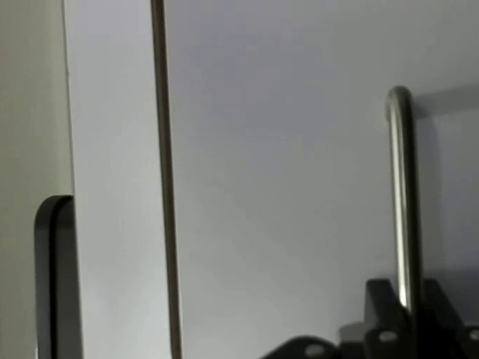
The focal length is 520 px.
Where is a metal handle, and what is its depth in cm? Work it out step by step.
Location: (401, 191)
Opposite edges: (397, 86), (413, 318)
Apparent span = sqrt((413 - 397)^2 + (318 - 86)^2) = 233 px
Real span: about 7.9 cm
Distance from the camera = focal length * real span / apparent span = 520 * 7.9 / 233 = 17.6 cm
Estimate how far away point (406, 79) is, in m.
0.18
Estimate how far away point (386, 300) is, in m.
0.15
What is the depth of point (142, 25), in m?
0.21
